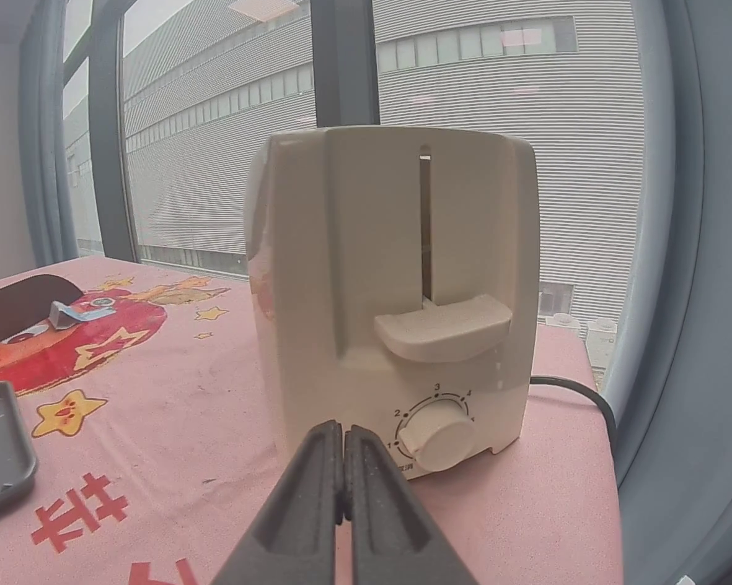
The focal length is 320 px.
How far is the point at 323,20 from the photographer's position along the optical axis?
0.549 metres

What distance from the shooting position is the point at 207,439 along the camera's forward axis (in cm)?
18.1

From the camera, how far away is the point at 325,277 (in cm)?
10.6

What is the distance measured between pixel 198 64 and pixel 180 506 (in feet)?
3.970

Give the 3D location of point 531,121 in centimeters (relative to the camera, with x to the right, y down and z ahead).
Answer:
(30.0, -29.8, 49.2)

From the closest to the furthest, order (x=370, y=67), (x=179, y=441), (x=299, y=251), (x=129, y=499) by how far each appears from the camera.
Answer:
(x=299, y=251), (x=129, y=499), (x=179, y=441), (x=370, y=67)

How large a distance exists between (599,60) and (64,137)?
2641 millimetres

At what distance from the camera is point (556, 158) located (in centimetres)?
49.1

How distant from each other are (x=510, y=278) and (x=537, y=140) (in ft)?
1.682

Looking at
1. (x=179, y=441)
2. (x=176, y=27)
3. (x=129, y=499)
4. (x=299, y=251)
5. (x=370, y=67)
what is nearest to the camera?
(x=299, y=251)

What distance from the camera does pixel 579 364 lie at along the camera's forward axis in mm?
238

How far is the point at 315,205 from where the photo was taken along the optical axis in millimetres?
100

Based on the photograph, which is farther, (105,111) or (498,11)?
(105,111)

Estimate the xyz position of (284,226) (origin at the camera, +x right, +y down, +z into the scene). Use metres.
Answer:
(-0.026, -0.021, 0.100)

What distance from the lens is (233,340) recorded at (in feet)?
1.023

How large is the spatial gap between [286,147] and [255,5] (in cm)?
99.4

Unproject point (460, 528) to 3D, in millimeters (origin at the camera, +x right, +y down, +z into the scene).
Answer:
(44, 108, 127)

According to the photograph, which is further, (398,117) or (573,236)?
(398,117)

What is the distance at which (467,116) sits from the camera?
1.782 feet

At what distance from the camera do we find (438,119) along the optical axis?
1.877ft

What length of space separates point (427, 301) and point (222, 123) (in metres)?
1.011

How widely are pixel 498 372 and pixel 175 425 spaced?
201 mm
